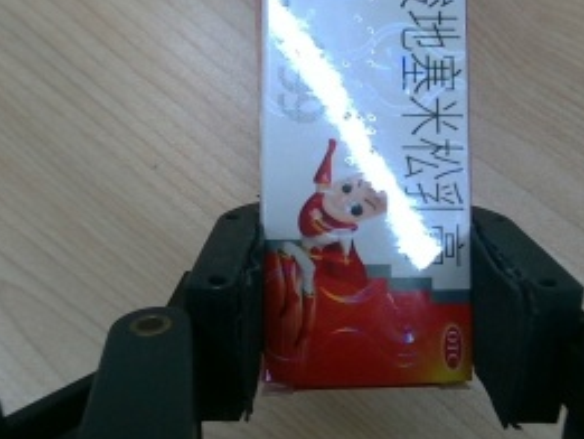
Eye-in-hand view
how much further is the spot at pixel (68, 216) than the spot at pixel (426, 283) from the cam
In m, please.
The spot at pixel (68, 216) sits 0.05 m further back.
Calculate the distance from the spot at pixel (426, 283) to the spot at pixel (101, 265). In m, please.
Somewhere around 0.10 m.
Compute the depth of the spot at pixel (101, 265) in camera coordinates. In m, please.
I'd estimate 0.14 m.
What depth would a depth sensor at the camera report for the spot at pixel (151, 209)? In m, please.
The spot at pixel (151, 209) sits about 0.14 m away.
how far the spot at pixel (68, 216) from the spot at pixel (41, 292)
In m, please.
About 0.02 m.
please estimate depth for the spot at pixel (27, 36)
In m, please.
About 0.15 m.
